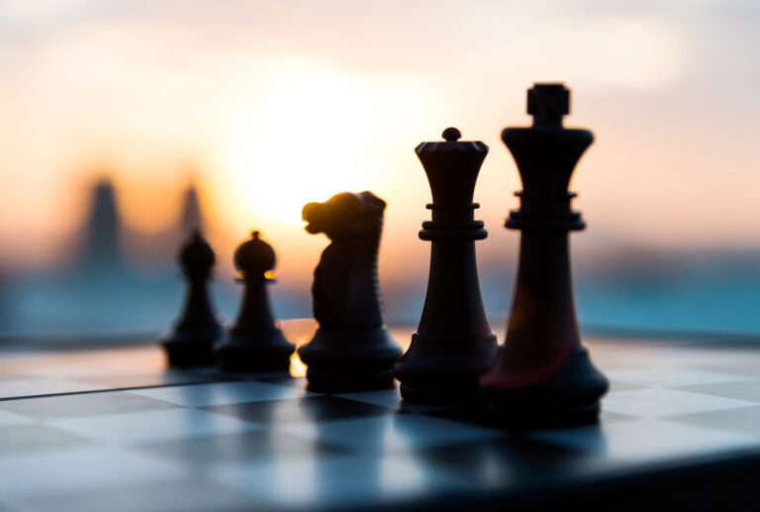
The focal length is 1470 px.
[request] How long would the chess piece at pixel (543, 279) be if I held it up to a ruler in cm?
[reply] 9.5 centimeters
[request] Give the depth of the chess piece at pixel (543, 279) relative to the camera. Use cm.
[reply] 41.5 centimeters
